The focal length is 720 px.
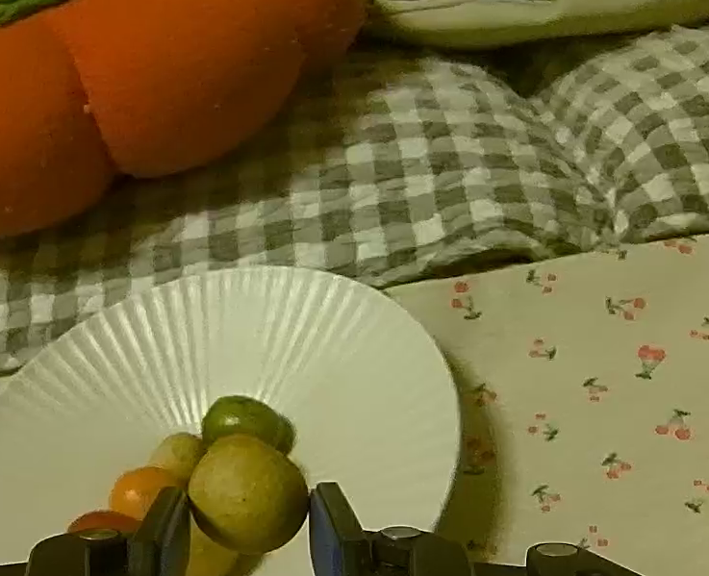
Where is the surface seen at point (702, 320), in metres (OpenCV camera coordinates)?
(0.157, 0.012, 0.297)

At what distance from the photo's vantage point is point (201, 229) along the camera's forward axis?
37.8 cm

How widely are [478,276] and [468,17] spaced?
9.10 inches

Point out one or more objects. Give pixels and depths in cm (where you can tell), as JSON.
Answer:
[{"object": "dull russet fruit", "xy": [249, 491]}, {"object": "ribbed white plate", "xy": [253, 329], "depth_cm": 32.7}]

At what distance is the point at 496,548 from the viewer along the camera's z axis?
24.6 cm

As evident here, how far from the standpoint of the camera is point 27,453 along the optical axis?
11.42 inches

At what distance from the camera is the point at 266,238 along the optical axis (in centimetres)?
36.9

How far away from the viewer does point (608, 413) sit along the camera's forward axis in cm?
27.9

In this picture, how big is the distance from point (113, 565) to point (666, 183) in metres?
0.329

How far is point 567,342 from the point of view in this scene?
0.310m

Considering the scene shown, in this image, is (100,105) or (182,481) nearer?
(182,481)

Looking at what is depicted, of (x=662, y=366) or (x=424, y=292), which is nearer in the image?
(x=662, y=366)

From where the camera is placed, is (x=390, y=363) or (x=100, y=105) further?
(x=100, y=105)

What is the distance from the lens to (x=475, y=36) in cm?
48.3

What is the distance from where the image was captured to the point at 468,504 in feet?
0.865

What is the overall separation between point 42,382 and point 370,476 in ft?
0.548

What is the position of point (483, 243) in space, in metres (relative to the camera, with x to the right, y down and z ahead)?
(0.060, -0.021, 0.329)

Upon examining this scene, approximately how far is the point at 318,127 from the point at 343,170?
4.6 centimetres
